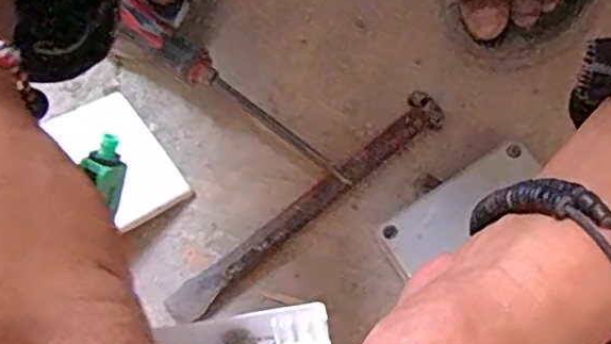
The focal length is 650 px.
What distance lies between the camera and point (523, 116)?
0.42 meters

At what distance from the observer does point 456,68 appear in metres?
0.42

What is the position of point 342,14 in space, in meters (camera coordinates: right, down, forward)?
(0.026, -0.110, 0.454)

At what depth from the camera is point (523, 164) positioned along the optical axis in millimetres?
389

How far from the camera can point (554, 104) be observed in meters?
0.42

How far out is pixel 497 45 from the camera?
424 millimetres

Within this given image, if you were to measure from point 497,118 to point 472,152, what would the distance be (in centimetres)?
2.9

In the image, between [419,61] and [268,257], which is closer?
[268,257]

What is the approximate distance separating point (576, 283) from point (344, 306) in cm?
23.5

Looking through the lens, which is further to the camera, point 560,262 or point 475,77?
point 475,77

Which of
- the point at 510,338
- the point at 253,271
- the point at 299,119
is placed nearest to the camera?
the point at 510,338

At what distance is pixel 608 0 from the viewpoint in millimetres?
445

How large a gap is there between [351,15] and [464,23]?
3.06 inches

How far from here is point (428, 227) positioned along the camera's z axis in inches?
15.09

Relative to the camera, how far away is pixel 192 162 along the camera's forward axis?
0.42 metres

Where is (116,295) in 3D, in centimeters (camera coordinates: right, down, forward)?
(-3.6, 2.3, 12.3)

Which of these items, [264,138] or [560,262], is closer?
[560,262]

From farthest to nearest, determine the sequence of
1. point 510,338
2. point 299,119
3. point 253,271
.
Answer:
point 299,119
point 253,271
point 510,338

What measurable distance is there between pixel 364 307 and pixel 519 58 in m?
0.19

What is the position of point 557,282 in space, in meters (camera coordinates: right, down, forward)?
(0.062, 0.027, 0.160)

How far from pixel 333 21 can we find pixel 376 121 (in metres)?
0.09

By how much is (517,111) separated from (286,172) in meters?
0.16

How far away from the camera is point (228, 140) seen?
1.397 feet
